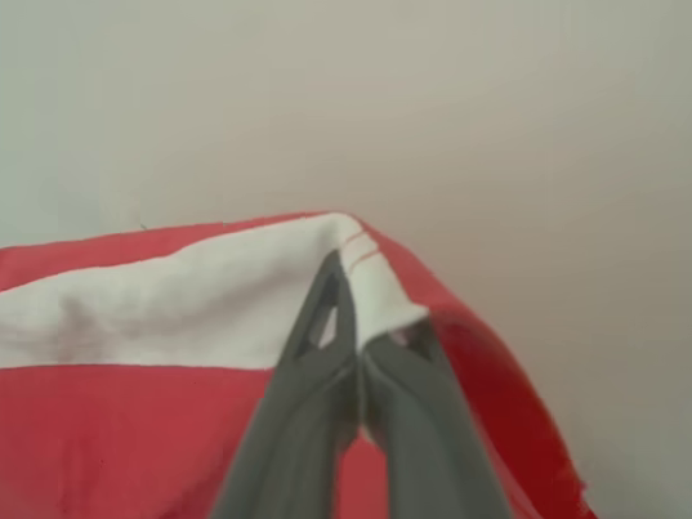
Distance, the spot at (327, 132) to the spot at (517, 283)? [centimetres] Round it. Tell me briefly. Approximately 12cm.
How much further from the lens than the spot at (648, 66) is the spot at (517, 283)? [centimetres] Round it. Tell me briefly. Just about 9cm.
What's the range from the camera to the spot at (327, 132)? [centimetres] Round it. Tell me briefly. 32cm.
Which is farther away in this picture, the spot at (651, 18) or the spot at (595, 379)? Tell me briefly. The spot at (595, 379) is the more distant one.
